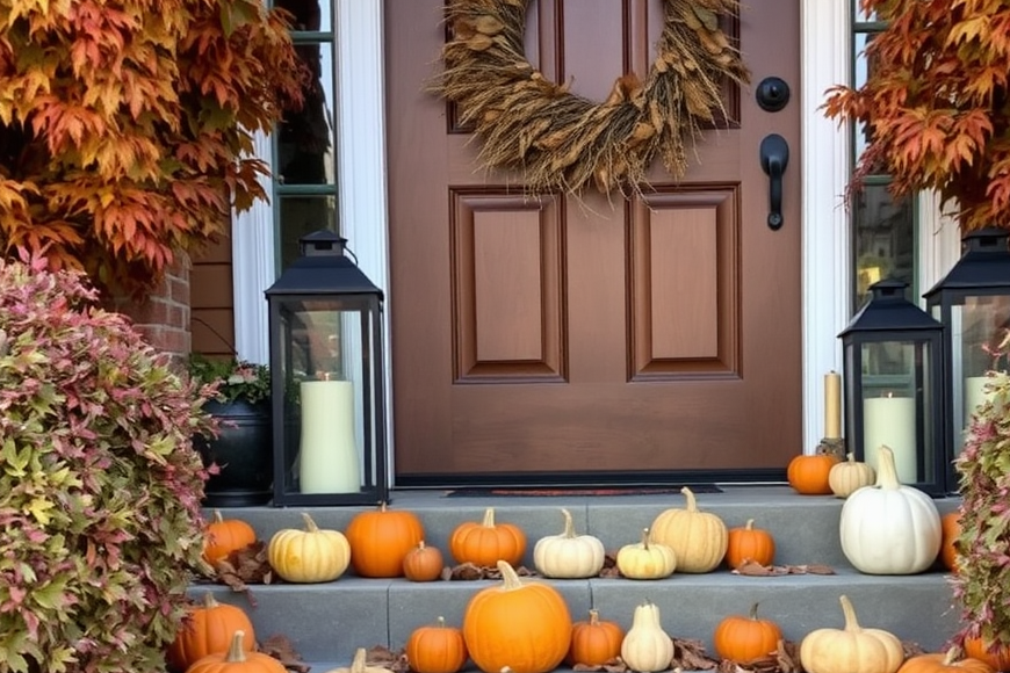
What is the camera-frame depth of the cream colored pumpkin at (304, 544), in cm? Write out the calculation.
Opposite edges: (267, 550), (351, 550)
Physical size across the view ≈ 19.8 cm
Size in the image = 351 − 267 = 84 px
Focal length ≈ 1370 px
Depth = focal length × physical size / size in the image = 1370 × 19.8 / 84 = 322.9 cm
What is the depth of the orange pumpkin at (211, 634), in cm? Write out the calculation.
Opposite edges: (167, 657), (253, 626)
Physical size across the view ≈ 20.0 cm
Size in the image = √((253 − 167)² + (657 − 626)²) = 91 px
Depth = focal length × physical size / size in the image = 1370 × 20.0 / 91 = 301.1 cm
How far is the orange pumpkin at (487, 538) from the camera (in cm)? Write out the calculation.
Opposite edges: (448, 541), (527, 541)
Physical size across the view ≈ 19.0 cm
Size in the image = 527 − 448 = 79 px
Depth = focal length × physical size / size in the image = 1370 × 19.0 / 79 = 329.5 cm
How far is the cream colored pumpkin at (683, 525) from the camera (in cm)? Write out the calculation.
Opposite edges: (661, 512), (718, 568)
Physical size across the view ≈ 19.1 cm
Size in the image = √((718 − 661)² + (568 − 512)²) = 80 px
Depth = focal length × physical size / size in the image = 1370 × 19.1 / 80 = 327.1 cm
